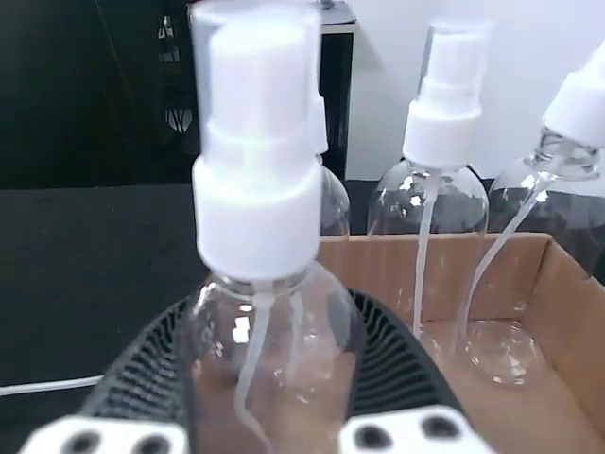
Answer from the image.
the point at (460,124)/the point at (389,16) closer to camera:
The point at (460,124)
closest to lens, the point at (383,86) or the point at (21,387):
The point at (21,387)
the point at (514,25) observed depth:
35.7 inches
the point at (46,383) observed depth:
7.2 inches
depth at the point at (384,87):
60.7 inches
the point at (460,124) ↔ the point at (384,87) distance:
59.5 inches
line length the point at (514,25) to the point at (46,383):
40.9 inches
